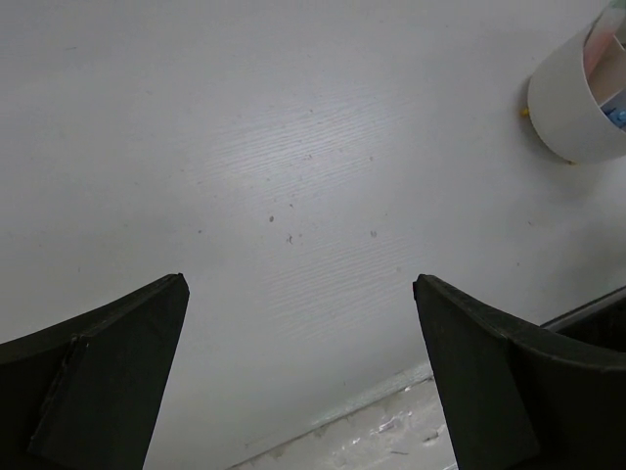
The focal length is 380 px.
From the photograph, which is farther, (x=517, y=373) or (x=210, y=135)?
(x=210, y=135)

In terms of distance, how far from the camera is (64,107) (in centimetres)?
35.5

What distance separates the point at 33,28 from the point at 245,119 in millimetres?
211

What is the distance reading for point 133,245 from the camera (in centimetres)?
35.2

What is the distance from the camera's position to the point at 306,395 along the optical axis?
1.206 ft

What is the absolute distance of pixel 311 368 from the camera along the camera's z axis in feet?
1.221

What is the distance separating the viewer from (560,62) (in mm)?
408

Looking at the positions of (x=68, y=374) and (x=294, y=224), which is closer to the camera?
(x=68, y=374)

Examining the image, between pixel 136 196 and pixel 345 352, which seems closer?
pixel 136 196

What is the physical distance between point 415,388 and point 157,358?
33.0cm

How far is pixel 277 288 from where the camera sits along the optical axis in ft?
1.232

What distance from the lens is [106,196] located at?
0.352 metres

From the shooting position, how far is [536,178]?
0.462 m

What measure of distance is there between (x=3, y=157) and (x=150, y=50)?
16.7 cm

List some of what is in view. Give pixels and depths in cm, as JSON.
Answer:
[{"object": "cup", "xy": [568, 108], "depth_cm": 40.1}]

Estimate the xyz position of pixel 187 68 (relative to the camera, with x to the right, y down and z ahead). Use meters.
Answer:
(-0.131, -0.175, 0.386)

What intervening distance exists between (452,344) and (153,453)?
12.80 inches

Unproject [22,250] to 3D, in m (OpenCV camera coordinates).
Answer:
(-0.256, 0.008, 0.331)
